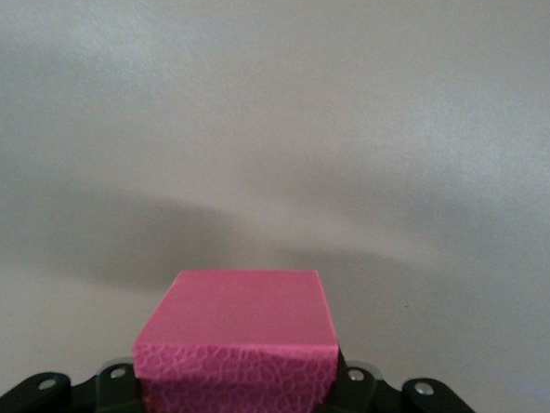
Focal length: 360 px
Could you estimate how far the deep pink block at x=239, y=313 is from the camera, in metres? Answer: 0.125 metres
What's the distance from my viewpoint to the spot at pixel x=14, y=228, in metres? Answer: 0.247 metres
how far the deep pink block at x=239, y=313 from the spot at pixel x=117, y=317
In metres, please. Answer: 0.179 metres
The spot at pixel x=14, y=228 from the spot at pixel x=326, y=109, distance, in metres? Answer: 0.229 metres
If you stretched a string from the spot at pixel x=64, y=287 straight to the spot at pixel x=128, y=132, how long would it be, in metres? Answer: 0.125 metres
